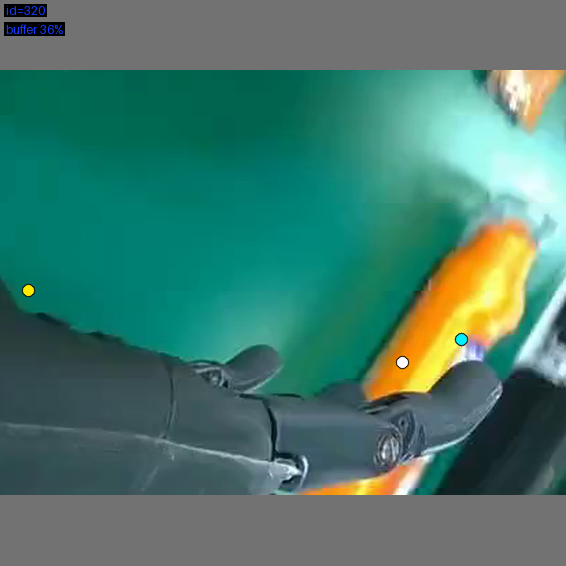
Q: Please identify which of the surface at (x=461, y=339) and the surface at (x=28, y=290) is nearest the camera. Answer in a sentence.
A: I'd say the surface at (x=28, y=290).
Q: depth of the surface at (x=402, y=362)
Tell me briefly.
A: 42.2 cm.
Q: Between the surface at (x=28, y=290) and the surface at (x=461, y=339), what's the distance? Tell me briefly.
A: Roughly 28.9 cm in a straight line.
